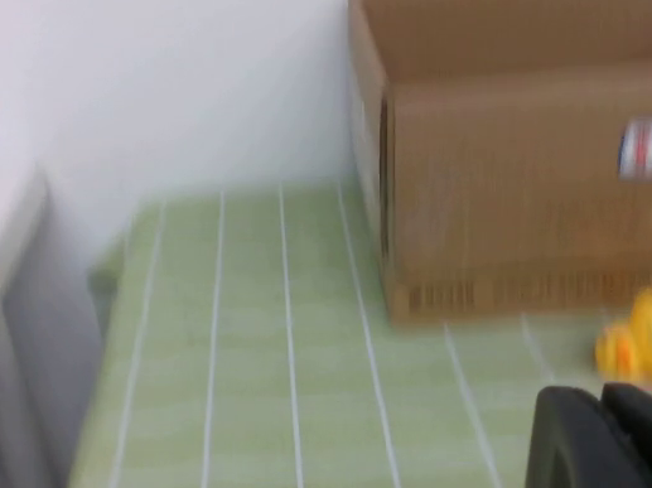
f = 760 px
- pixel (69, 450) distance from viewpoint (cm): 83.7
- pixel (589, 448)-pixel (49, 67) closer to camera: pixel (589, 448)
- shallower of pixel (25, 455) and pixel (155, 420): pixel (155, 420)
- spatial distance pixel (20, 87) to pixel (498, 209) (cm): 40.0
